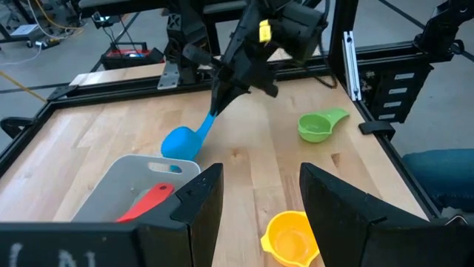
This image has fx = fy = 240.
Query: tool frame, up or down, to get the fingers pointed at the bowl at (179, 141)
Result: It's down.
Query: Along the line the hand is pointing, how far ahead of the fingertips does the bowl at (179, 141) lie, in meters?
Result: Around 0.270 m forward.
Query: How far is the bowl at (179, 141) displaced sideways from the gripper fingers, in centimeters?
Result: Around 10.9 cm to the left.
